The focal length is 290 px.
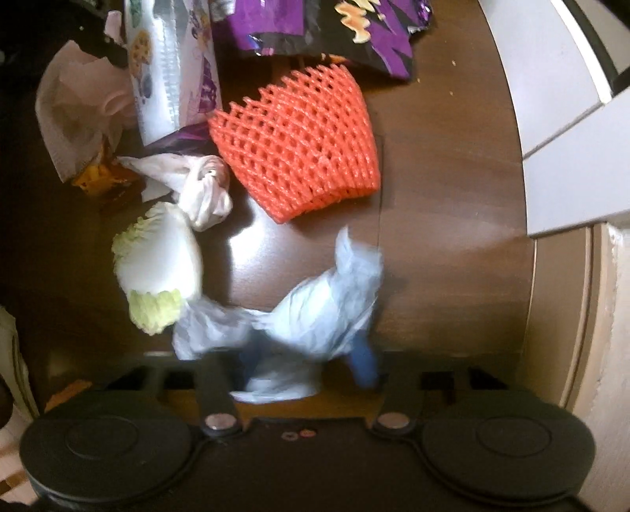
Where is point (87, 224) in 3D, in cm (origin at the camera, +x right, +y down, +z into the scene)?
(-18.4, -3.7, 19.1)

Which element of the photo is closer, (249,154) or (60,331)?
(249,154)

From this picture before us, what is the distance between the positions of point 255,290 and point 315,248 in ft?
0.146

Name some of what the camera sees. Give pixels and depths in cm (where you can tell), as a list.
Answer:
- cabbage leaf (158, 268): 15.6 cm
- orange foam net (299, 146)
- crumpled white plastic bag (319, 311): 12.9 cm

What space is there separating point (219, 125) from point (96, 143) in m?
0.094

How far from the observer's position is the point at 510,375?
16.3 centimetres

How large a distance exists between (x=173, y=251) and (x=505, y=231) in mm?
213

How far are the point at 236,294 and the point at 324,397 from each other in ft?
0.271

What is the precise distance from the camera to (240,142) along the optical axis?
5.60 inches

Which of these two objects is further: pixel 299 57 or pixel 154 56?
pixel 299 57

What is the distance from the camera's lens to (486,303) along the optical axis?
0.548 ft

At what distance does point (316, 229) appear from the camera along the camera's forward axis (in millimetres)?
178

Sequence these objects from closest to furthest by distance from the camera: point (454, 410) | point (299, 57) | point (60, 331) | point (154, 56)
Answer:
point (454, 410) < point (154, 56) < point (299, 57) < point (60, 331)

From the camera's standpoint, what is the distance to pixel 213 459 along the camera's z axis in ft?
0.148

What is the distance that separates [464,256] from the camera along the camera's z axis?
6.68 inches

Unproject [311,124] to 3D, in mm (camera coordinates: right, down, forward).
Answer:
(2, -75, 139)

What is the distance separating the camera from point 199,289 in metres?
0.155

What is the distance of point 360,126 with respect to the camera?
0.467ft
